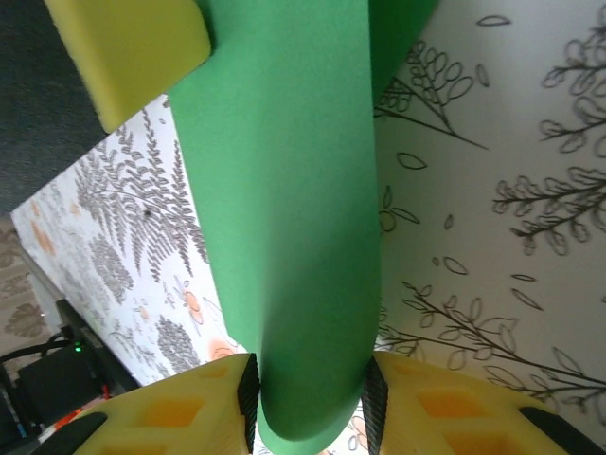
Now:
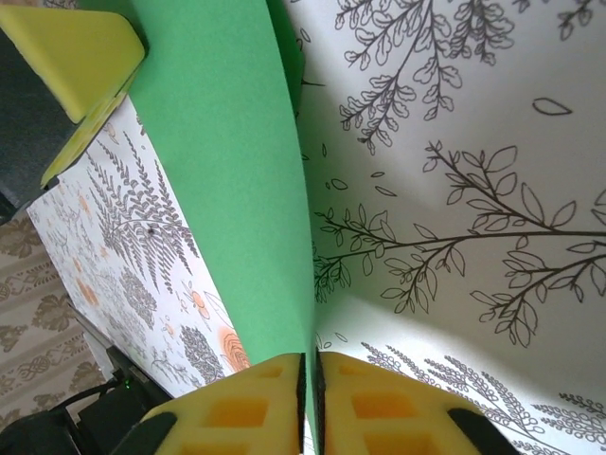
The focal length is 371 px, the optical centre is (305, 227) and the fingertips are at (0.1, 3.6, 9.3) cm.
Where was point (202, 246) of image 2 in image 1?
[213, 254]
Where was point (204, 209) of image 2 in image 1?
[227, 218]
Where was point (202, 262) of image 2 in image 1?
[208, 268]
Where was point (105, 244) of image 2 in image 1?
[79, 202]
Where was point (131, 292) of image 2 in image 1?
[101, 260]
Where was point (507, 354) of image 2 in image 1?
out of view
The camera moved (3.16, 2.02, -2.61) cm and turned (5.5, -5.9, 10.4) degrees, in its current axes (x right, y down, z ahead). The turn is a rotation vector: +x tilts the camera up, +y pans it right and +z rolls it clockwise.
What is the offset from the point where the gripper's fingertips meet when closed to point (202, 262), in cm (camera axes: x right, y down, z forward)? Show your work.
Match in image 1: (208, 268)
Lens distortion: small
Without the rotation = (208, 268) rotated by (-5.5, 5.9, -10.4) degrees = (259, 317)
Parallax in x = 259 - 202 = 57 px
Pixels from centre = 259 - 305 = -46 px
Depth = (focal length · move right - pixels from centre · move ahead) / parallax = (371 · 3.16 - (-46) · (-2.61)) / 57 = (1172.36 - 120.06) / 57 = 1052.3 / 57 = 18.5 cm
Right of the camera = (x - centre x) · depth / focal length = (202 - 305) · 18.5 / 371 = -5.1 cm
Down from the camera = (y - centre y) · depth / focal length = (262 - 227) · 18.5 / 371 = 1.7 cm
From the fingertips = (right, down, depth) - fingertips = (-5.1, 1.7, 18.5) - (0.1, 3.6, 9.3) = (-5.2, -1.9, 9.2) cm
If I closed now, would that point be between the fingertips? no
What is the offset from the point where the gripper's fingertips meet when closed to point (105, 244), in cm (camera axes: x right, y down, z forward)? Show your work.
Match in image 1: (79, 202)
Lens distortion: small
Without the rotation = (79, 202) rotated by (-5.5, 5.9, -10.4) degrees = (130, 274)
Parallax in y = 274 - 244 = 30 px
Pixels from centre = 274 - 227 = 47 px
Depth = (focal length · move down - pixels from centre · move ahead) / parallax = (371 · 2.02 - 47 · (-2.61)) / 30 = (749.42 - (-122.67)) / 30 = 872.09 / 30 = 29.1 cm
Right of the camera ≈ -15.9 cm
Down from the camera ≈ 1.3 cm
From the fingertips = (right, down, depth) - fingertips = (-15.9, 1.3, 29.1) - (0.1, 3.6, 9.3) = (-16.0, -2.3, 19.8) cm
If I closed now, would that point be between the fingertips? no
